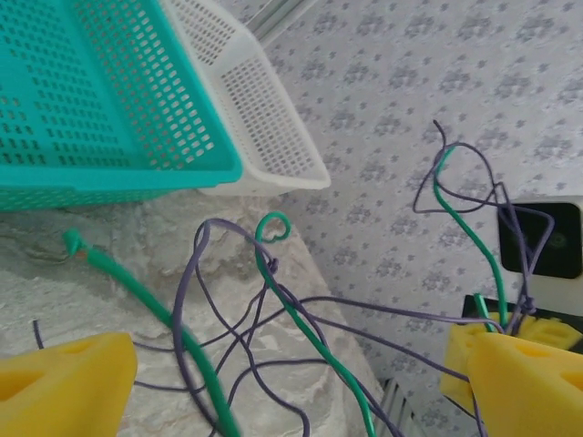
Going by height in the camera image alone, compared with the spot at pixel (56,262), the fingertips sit lower.
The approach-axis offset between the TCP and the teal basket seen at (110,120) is 34.1 centimetres.
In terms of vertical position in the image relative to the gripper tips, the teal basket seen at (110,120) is further up.
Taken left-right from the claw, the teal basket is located 21.6 centimetres to the left.
